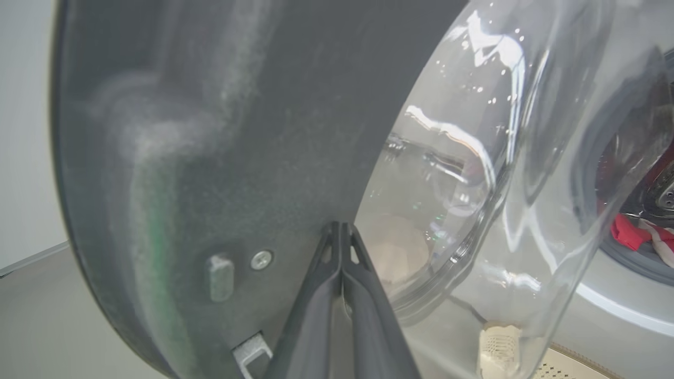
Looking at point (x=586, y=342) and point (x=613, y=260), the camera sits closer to point (x=613, y=260).
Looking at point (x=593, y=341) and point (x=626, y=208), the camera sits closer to point (x=626, y=208).
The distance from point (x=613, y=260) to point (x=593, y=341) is 16.6 cm.
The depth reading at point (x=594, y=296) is 39.4 cm.
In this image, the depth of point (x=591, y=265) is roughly 38.9 cm.
